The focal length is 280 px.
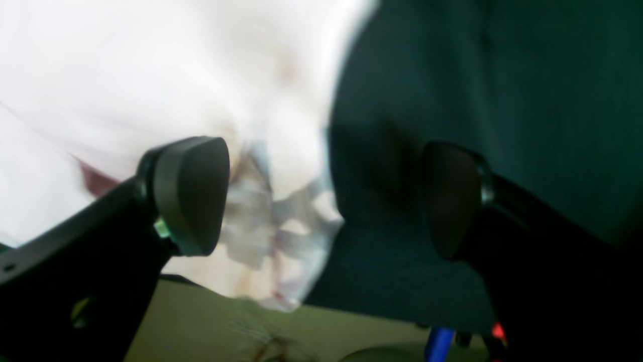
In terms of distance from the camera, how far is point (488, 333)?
0.222m

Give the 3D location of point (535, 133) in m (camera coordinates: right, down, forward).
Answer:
(0.124, -0.028, 0.160)

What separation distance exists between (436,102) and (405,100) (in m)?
0.017

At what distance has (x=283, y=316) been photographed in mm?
230

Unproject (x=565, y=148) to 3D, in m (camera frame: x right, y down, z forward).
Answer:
(0.144, -0.019, 0.162)

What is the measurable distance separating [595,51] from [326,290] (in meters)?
0.221

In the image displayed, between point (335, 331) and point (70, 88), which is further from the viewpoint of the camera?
point (335, 331)

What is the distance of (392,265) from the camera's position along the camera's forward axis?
201mm

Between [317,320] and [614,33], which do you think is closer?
[614,33]

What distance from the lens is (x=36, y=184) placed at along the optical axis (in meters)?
0.180

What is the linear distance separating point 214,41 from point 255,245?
12.4 cm

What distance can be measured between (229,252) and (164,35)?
0.448 ft

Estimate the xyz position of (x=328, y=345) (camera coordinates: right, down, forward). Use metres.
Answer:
(0.005, 0.145, 0.242)

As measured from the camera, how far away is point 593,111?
153 millimetres

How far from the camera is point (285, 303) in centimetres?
21.7

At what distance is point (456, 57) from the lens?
5.77 inches

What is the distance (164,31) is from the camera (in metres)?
0.144

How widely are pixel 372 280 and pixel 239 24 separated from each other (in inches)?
7.39

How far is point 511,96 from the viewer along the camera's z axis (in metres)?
0.153

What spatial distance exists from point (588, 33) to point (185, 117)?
0.726 ft

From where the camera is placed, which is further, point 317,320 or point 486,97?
point 317,320
